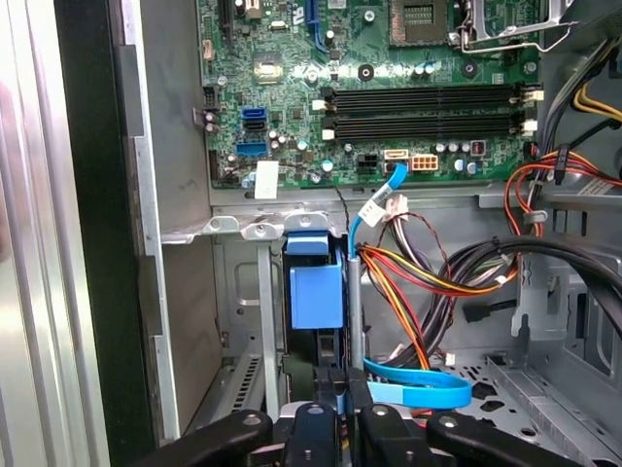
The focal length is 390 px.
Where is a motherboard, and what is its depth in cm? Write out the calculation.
Location: (337, 89)
Edges: (205, 94), (538, 89)
Size in pixels = √((538 - 205)² + (94 - 89)²) = 333 px
Physical size ≈ 23.5 cm
Distance from the camera = focal length · physical size / size in pixels = 390 · 23.5 / 333 = 27.5 cm
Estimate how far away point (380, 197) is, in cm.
24.3
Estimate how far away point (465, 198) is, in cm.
30.1
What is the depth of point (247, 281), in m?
0.318
